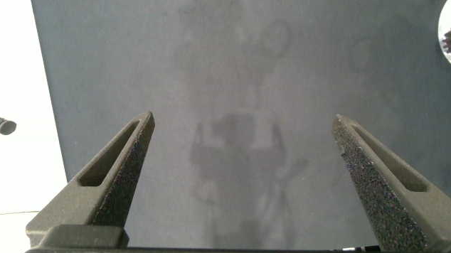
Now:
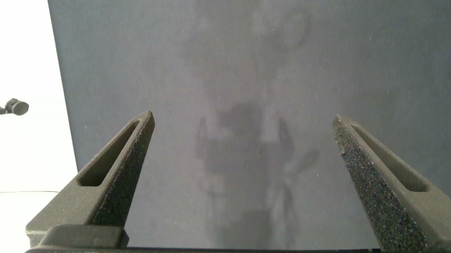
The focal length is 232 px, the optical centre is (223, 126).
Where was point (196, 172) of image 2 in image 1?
[186, 182]
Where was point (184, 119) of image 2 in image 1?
[172, 131]
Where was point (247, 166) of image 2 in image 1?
[236, 173]
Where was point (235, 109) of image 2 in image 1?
[221, 119]
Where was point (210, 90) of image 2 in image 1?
[196, 102]
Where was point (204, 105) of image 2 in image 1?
[191, 117]
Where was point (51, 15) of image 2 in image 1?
[39, 36]
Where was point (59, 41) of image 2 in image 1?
[47, 61]
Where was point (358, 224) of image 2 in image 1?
[345, 223]
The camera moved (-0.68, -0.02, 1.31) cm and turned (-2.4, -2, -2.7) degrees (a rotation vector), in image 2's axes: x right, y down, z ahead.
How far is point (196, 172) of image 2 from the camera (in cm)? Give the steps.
In image 1: (186, 182)
Lens distortion: small
Without the rotation = (186, 182) rotated by (2.4, 2, 2.7) degrees = (192, 170)
Parallax in x = 192 - 196 = -4 px, too small to triangulate
Depth by eye: about 32.7 cm
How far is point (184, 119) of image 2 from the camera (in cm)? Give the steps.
In image 1: (172, 131)
Lens distortion: small
Without the rotation = (172, 131) rotated by (2.4, 2, 2.7) degrees = (180, 119)
Parallax in x = 180 - 184 = -4 px, too small to triangulate
Depth by eye: about 31.9 cm
